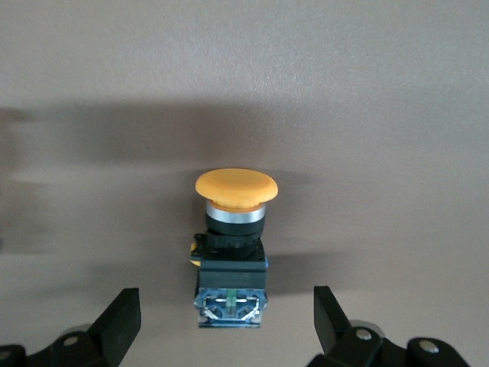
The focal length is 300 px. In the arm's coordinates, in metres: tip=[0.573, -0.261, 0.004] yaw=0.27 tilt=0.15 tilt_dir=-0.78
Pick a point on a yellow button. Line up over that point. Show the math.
Yellow button: pixel (234, 229)
Going straight down, the gripper lands at: (226, 292)
Error right in the picture ≈ 0.004 m
Error up in the picture ≈ 0.042 m
Picture right, in the arm's axes = (cos(yaw), sin(yaw)) = (cos(0.27), sin(0.27)) = (0.964, 0.267)
Picture up, in the arm's axes = (-sin(yaw), cos(yaw)) = (-0.267, 0.964)
Move = error right · picture right + error up · picture up = 0.004 · (0.964, 0.267) + 0.042 · (-0.267, 0.964) = (-0.007, 0.042) m
Goal = tip + move = (0.573, -0.261) + (-0.007, 0.042) = (0.566, -0.219) m
Length of the move = √((-0.007)² + 0.042²) = 0.043 m
Already lined up (within 0.02 m)? 0.043 ≥ 0.02, so no
